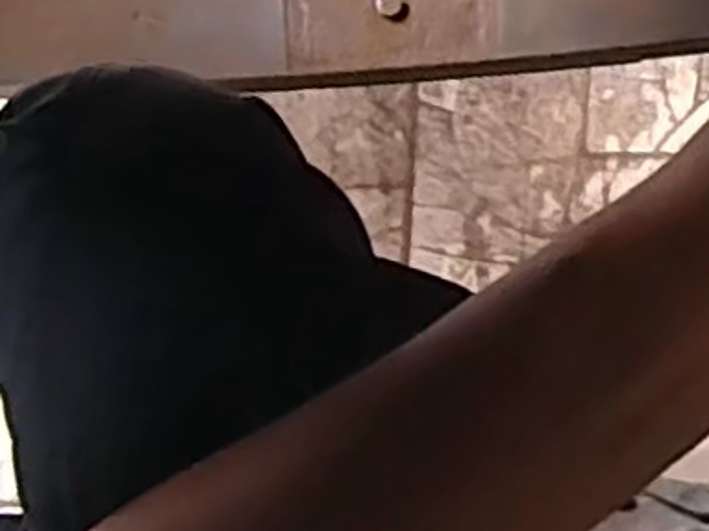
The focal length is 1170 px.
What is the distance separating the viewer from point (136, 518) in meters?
0.313

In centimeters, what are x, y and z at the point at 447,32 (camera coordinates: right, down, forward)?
(4.5, -11.5, 58.1)

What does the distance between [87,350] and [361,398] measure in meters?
0.102

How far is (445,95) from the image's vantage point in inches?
32.29

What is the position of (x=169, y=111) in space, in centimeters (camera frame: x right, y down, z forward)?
(-5.5, -4.5, 34.2)

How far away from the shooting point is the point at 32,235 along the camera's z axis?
340 millimetres

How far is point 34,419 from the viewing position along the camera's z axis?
0.366 m

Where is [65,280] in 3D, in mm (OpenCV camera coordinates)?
(-85, 4, 341)

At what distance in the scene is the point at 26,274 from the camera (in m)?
0.345

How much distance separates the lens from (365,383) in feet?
0.954

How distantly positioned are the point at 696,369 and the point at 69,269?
18.1 centimetres

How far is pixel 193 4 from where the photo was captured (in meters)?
0.575

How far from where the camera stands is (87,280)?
13.46 inches

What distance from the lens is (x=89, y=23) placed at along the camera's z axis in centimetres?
56.9
